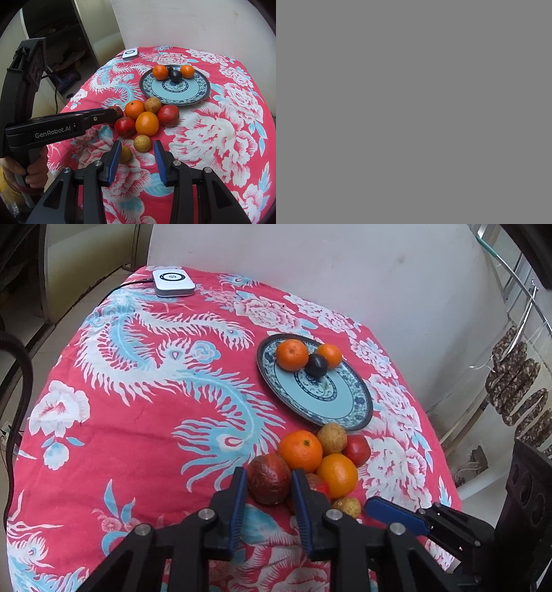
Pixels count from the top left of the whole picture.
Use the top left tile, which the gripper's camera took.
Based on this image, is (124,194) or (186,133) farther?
(186,133)

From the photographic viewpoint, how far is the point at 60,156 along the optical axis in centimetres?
15.8

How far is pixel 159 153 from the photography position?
95mm

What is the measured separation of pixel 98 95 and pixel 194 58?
32.4cm

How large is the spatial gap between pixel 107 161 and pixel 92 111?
7.0cm

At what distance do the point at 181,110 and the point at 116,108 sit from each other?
0.348ft

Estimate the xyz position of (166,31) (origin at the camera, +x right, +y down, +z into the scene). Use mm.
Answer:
(113, -342, 319)

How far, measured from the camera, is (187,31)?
0.28 meters

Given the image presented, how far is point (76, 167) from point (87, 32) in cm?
155.8

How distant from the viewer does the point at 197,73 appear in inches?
8.09

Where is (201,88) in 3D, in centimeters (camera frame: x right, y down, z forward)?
(12.6, -5.5, 18.1)

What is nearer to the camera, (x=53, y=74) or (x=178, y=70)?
(x=178, y=70)

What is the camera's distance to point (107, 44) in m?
1.29

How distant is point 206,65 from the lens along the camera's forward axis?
0.802ft

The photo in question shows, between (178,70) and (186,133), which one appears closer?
(186,133)

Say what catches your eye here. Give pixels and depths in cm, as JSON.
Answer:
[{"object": "tan fruit", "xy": [142, 143], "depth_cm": 12.6}]

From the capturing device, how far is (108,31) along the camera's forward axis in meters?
1.19

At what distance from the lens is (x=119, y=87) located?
9.65 inches
